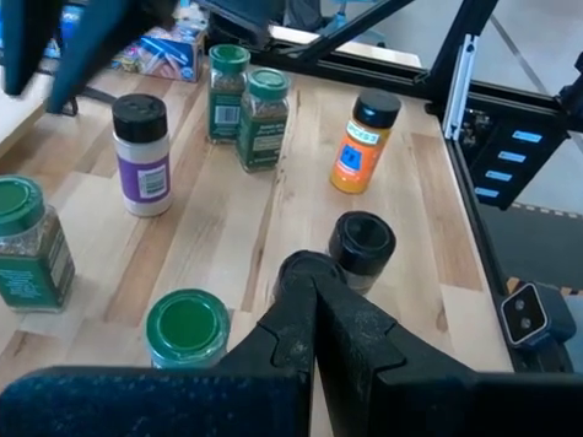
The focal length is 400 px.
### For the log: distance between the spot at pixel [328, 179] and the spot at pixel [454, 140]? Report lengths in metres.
I'd say 0.24 metres.

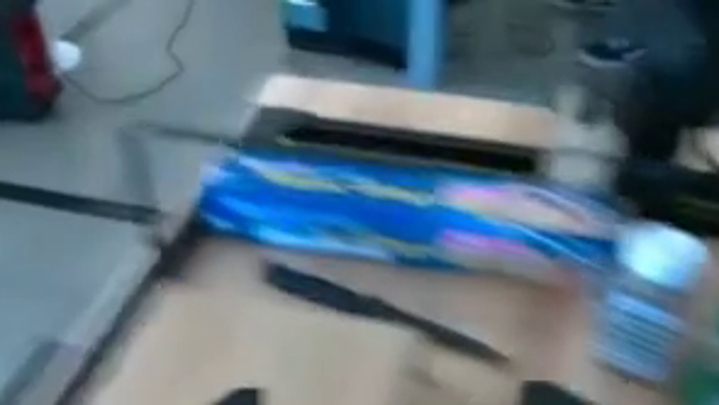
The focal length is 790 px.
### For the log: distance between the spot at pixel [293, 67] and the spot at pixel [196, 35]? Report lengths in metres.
I'd say 0.45 metres.

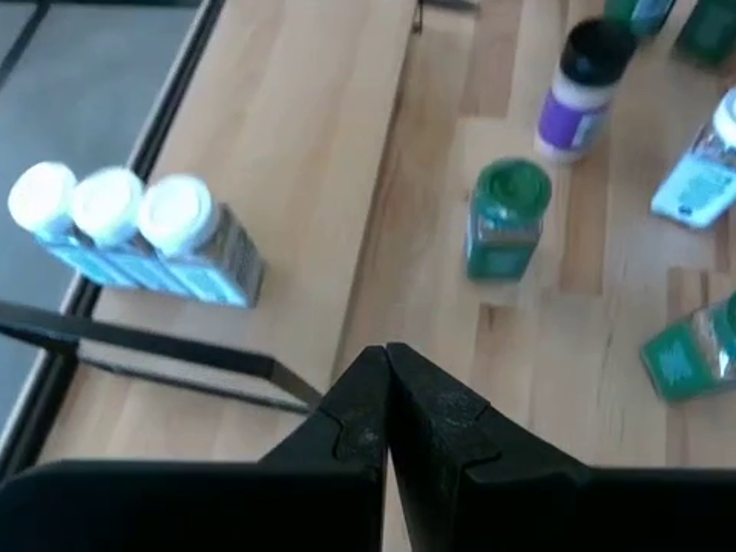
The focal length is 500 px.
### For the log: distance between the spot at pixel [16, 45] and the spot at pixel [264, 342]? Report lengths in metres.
I'd say 2.19 metres.

